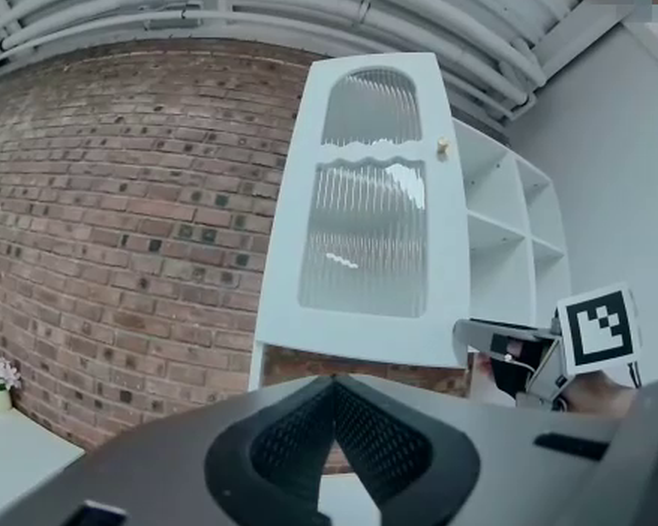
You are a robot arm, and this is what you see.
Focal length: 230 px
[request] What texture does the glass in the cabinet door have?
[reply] The glass has a ribbed texture with vertical ridges.
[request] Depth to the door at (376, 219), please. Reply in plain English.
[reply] It's roughly 12.7 inches from the lens.
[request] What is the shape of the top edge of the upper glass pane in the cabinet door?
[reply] The top edge of the upper pane is curved into an arch.
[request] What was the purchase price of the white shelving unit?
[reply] The photo cannot show this.
